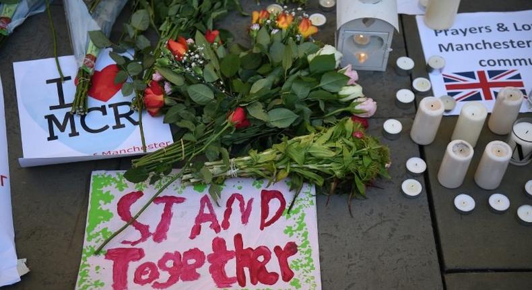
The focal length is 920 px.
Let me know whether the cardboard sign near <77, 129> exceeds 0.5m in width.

No.

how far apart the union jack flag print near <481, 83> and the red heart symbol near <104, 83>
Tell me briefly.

Roughly 0.7m.

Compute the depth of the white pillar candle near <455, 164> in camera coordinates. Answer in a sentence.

Its depth is about 1.6m.

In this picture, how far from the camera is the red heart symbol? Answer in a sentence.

It's about 1.8m away.

